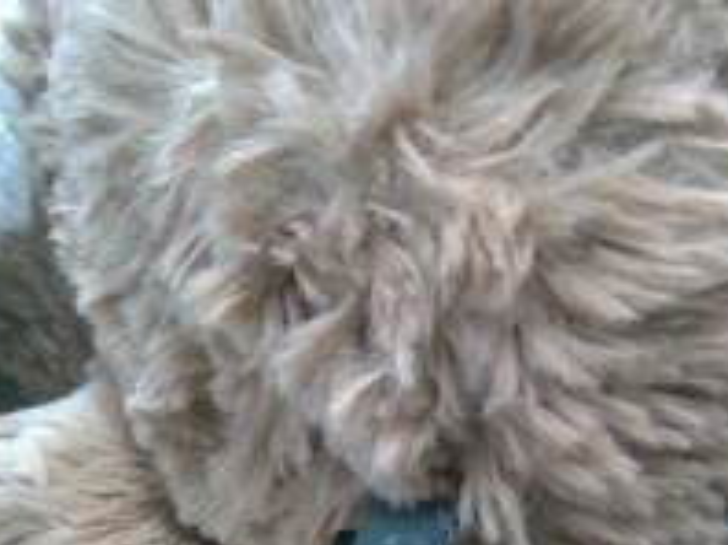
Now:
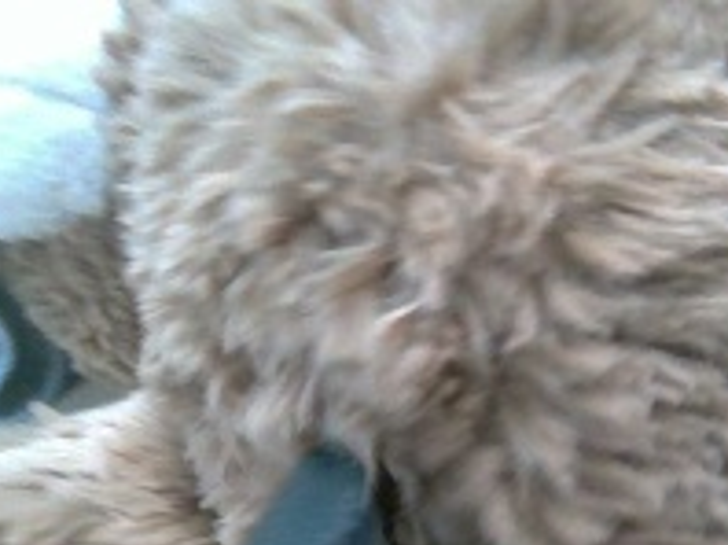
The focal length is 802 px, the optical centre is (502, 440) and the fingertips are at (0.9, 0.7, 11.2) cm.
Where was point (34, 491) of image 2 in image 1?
out of view
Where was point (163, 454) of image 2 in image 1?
[109, 456]
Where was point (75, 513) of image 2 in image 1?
[8, 521]
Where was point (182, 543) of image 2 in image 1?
out of view
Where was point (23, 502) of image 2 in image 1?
out of view
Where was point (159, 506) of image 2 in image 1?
[103, 512]
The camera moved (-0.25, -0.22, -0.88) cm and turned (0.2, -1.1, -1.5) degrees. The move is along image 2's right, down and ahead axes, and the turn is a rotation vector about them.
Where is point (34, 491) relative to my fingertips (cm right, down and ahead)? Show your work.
Match in image 1: out of view, so can't triangulate
Depth by eye ≈ 10.6 cm
Right of the camera = (x - centre x) * depth / focal length = (34 - 502) * 10.6 / 802 = -6.2 cm
Down from the camera = (y - centre y) * depth / focal length = (491 - 440) * 10.6 / 802 = 0.7 cm
Offset = (right, down, depth) - fingertips = (-6.2, 0.7, 10.6) - (0.9, 0.7, 11.2) = (-7.1, 0.0, -0.6) cm
Between the fingers? no
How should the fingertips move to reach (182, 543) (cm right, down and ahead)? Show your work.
Match in image 1: out of view, so can't triangulate
Depth by eye ≈ 10.6 cm
Right of the camera = (x - centre x) * depth / focal length = (182 - 502) * 10.6 / 802 = -4.2 cm
Down from the camera = (y - centre y) * depth / focal length = (543 - 440) * 10.6 / 802 = 1.4 cm
Offset = (right, down, depth) - fingertips = (-4.2, 1.4, 10.6) - (0.9, 0.7, 11.2) = (-5.1, 0.7, -0.6) cm
Between the fingers? no
